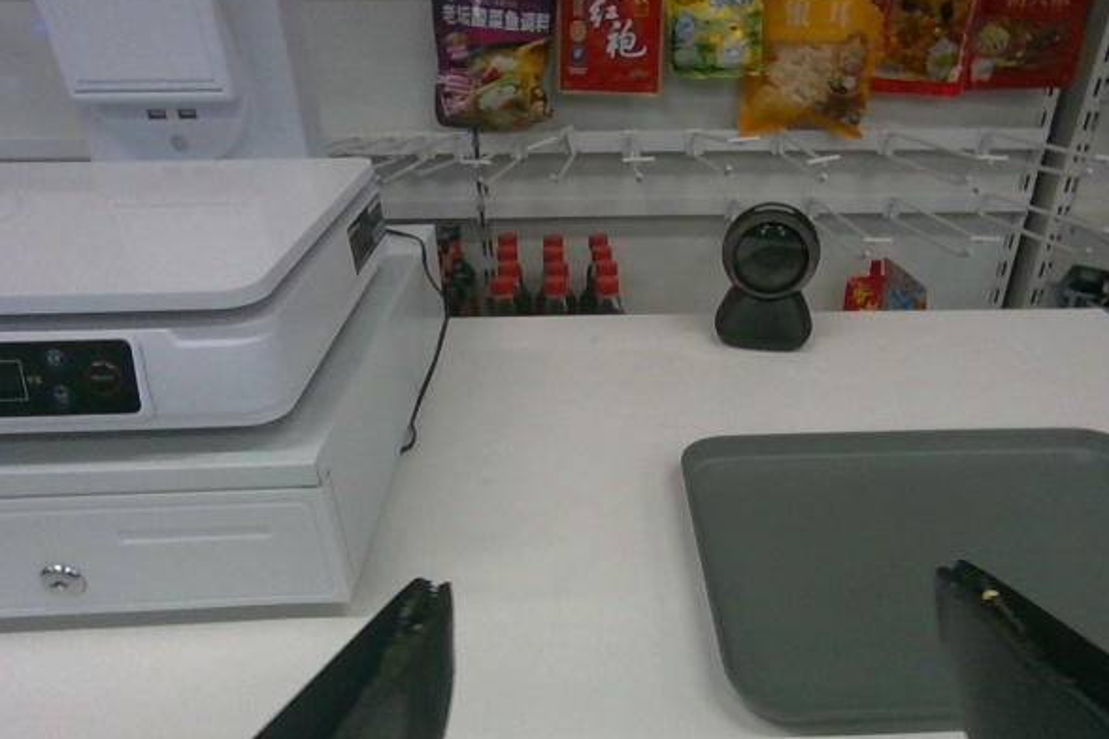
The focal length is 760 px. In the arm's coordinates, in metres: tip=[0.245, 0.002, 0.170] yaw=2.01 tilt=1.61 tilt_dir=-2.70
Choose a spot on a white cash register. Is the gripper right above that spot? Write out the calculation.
White cash register: at (182, 372)
Where the gripper would land: below the picture
Gap right in the picture ≈ -0.211 m
Gap up in the picture ≈ 0.245 m
Picture right, in the arm's axes = (cos(yaw), sin(yaw)) = (cos(2.01), sin(2.01)) = (-0.425, 0.905)
Picture up, in the arm's axes = (-sin(yaw), cos(yaw)) = (-0.905, -0.425)
Move = gap right × picture right + gap up × picture up = -0.211 × (-0.425, 0.905) + 0.245 × (-0.905, -0.425) = (-0.132, -0.295) m
Goal = tip + move = (0.245, 0.002) + (-0.132, -0.295) = (0.113, -0.293) m
Distance to move = √((-0.132)² + (-0.295)²) = 0.323 m
Lined up (within 0.02 m)? 0.323 ≥ 0.02, so no
